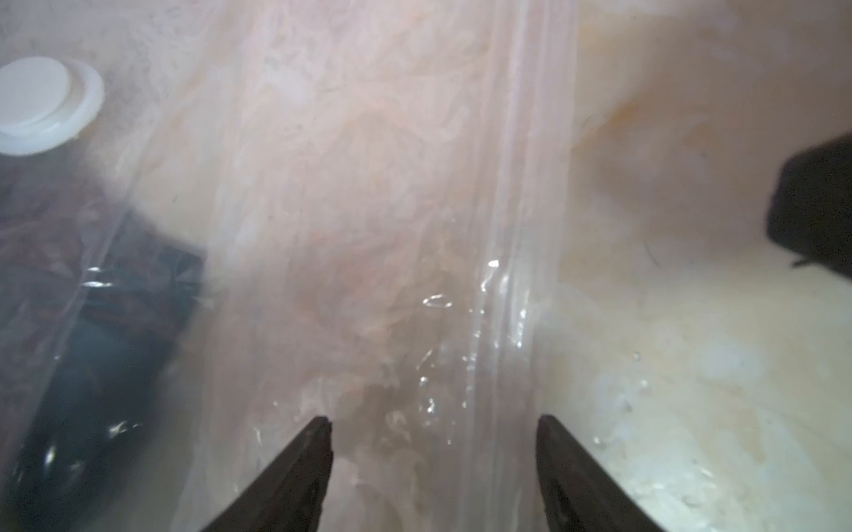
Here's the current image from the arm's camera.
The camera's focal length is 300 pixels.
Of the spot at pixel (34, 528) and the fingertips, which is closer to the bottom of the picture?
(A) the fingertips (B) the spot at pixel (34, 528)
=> (B) the spot at pixel (34, 528)
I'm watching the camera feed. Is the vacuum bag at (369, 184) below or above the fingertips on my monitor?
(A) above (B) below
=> (A) above
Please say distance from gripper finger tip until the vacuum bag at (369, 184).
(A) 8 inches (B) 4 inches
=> (B) 4 inches
